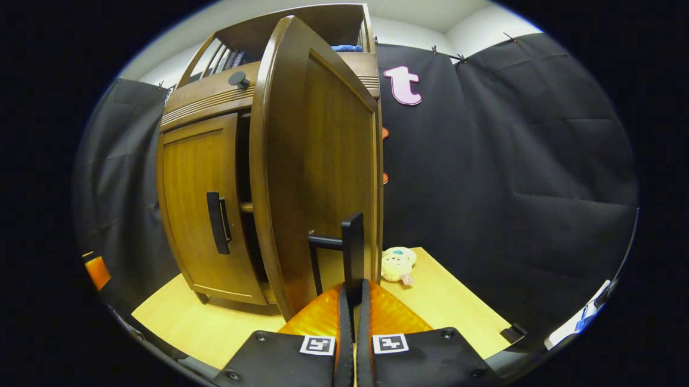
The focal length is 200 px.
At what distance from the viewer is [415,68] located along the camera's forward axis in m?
0.840

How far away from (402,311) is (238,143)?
0.421 metres

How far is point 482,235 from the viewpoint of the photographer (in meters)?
0.807

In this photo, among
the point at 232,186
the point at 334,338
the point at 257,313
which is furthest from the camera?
the point at 257,313

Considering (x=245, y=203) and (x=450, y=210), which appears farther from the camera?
(x=450, y=210)

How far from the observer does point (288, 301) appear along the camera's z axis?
4.91 inches

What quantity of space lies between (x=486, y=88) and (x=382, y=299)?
1234 millimetres

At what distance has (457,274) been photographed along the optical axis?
93.3 cm

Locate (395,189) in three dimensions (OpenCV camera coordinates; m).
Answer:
(0.263, -0.026, 0.960)

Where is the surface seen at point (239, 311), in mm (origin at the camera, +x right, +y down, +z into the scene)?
(-345, 424, 433)

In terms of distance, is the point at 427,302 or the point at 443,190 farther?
the point at 443,190

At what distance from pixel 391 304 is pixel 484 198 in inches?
39.80

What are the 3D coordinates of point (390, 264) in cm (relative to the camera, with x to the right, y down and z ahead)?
(18.2, 31.8, 69.0)

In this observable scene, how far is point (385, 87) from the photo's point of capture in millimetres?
862

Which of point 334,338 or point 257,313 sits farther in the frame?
point 257,313

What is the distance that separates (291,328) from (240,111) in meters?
0.423

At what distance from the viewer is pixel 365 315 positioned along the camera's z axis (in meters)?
0.084

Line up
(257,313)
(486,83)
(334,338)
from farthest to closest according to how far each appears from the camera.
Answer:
1. (486,83)
2. (257,313)
3. (334,338)

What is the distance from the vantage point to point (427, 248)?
1003mm

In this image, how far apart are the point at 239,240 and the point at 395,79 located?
1.086 meters

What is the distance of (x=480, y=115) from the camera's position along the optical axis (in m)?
0.783

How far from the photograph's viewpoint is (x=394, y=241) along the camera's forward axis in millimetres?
1010

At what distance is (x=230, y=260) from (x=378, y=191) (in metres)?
0.389
